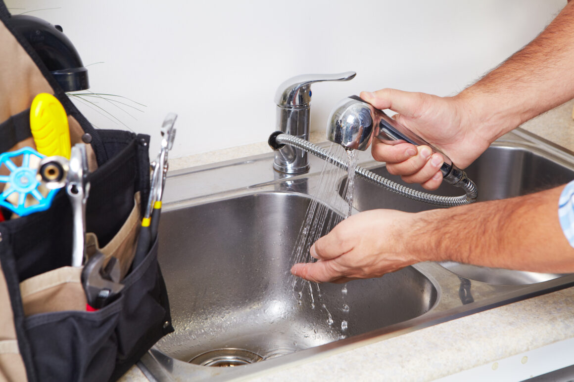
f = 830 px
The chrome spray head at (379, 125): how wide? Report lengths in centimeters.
5.2

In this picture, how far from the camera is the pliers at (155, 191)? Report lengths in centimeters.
87.7

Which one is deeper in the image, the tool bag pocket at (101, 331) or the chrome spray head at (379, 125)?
chrome spray head

